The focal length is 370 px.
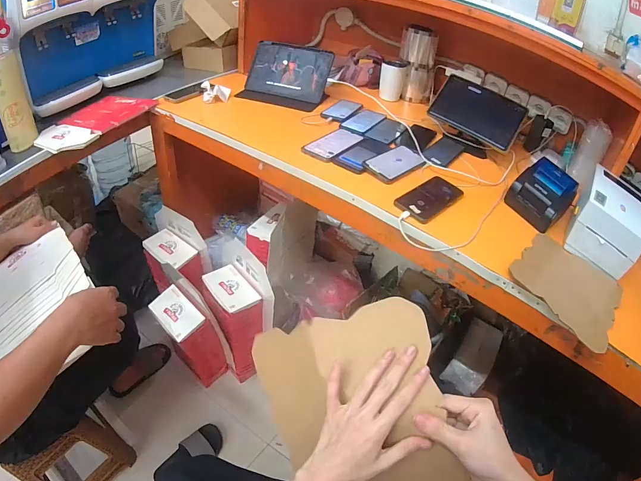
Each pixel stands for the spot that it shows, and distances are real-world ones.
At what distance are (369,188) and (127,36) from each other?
1190mm

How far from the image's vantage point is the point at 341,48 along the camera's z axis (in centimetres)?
143.9

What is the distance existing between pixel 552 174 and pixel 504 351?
73.9 centimetres

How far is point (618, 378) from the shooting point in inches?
19.39

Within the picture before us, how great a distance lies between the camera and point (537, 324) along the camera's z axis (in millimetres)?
603

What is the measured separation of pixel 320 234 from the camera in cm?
162.2

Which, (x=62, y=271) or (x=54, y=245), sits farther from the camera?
(x=54, y=245)

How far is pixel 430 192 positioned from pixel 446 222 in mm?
93

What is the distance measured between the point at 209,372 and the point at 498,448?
3.712ft

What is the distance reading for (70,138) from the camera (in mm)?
836

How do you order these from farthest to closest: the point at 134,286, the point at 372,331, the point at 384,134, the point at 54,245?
the point at 134,286
the point at 384,134
the point at 54,245
the point at 372,331

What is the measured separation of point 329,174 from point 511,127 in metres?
0.56

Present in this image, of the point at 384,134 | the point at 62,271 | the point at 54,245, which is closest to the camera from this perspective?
the point at 62,271

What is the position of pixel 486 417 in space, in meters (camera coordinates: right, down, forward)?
(0.155, 0.158, 0.285)

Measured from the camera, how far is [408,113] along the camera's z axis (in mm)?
1147

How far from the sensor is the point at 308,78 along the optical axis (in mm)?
1081

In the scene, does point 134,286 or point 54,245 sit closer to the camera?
point 54,245

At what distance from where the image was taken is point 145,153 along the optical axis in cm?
199.3

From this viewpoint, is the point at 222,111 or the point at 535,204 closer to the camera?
the point at 535,204

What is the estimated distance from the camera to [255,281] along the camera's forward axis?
3.699ft

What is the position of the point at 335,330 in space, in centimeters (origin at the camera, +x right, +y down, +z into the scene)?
(1.7, 9.5, 38.3)

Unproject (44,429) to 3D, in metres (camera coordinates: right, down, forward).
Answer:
(-0.636, 0.422, 0.582)

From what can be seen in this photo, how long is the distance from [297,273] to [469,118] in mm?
681
